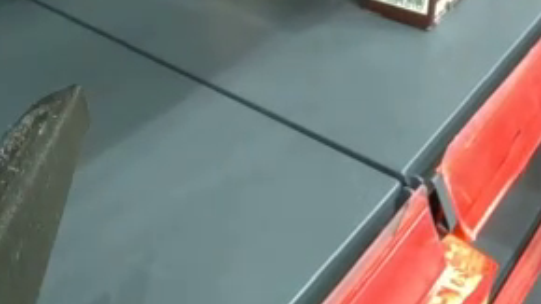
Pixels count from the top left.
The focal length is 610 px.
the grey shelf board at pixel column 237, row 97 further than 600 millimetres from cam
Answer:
no
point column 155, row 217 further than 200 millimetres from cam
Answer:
yes
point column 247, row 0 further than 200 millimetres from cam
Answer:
yes
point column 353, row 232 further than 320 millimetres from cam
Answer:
no
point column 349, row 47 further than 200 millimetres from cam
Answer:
yes
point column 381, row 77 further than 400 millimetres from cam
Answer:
no
